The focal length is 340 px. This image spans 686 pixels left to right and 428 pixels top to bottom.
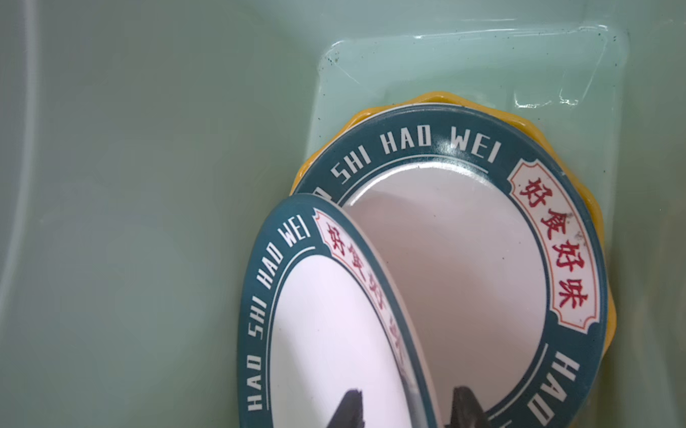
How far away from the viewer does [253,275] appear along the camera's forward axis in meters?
0.191

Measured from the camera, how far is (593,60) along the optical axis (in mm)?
168

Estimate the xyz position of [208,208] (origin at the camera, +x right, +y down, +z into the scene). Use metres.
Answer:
(-0.071, -0.003, 0.204)

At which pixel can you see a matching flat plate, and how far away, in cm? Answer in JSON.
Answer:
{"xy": [466, 265], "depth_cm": 17.1}

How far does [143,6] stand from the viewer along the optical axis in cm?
16.9

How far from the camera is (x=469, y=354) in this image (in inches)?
6.51

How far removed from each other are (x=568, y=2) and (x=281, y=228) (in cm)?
18.3

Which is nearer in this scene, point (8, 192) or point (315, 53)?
point (8, 192)

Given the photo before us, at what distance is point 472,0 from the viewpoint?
0.594 feet

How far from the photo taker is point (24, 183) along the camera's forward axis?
0.146m

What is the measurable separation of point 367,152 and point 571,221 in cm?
11.1

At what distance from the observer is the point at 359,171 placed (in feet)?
0.658

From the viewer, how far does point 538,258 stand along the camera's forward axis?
0.148 meters

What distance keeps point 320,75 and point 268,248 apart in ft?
0.468

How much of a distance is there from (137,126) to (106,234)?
0.046 meters

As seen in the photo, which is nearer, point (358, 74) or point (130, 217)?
point (130, 217)

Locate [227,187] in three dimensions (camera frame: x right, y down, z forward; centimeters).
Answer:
(-6.4, -1.4, 21.2)

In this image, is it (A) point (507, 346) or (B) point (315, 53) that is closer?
(A) point (507, 346)
